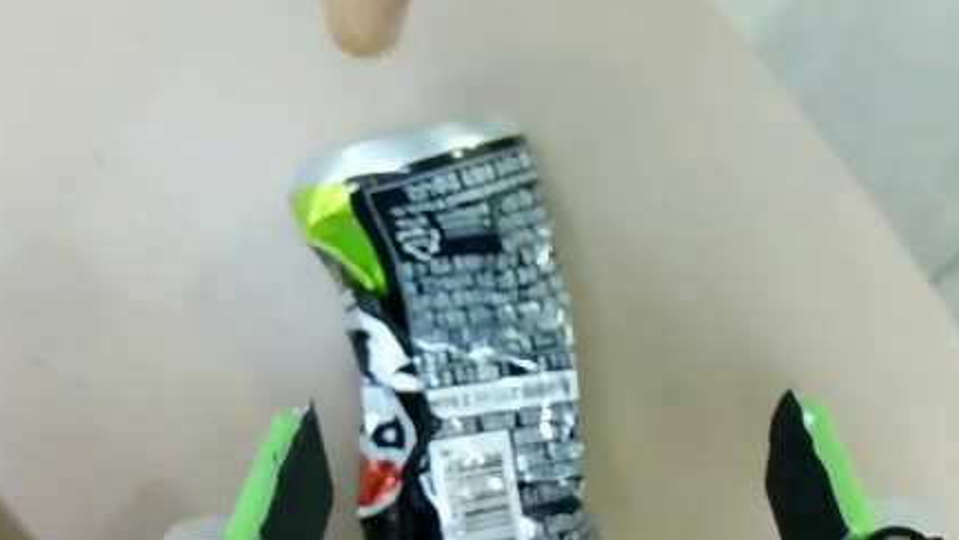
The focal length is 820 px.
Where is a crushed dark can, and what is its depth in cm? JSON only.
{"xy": [427, 221], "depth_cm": 15.5}
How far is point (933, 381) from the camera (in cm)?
20.6
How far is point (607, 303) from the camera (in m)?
0.201
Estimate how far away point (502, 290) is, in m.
0.158
